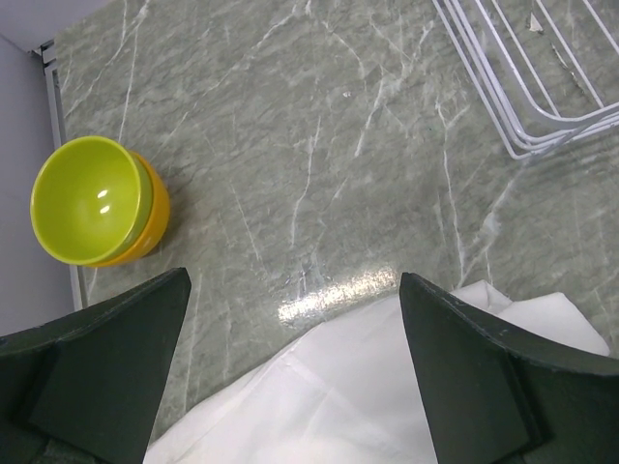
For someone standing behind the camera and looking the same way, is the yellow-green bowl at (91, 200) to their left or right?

left

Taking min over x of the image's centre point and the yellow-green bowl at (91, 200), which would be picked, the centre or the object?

the object

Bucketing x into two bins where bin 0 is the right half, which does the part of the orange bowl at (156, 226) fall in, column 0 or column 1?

column 1

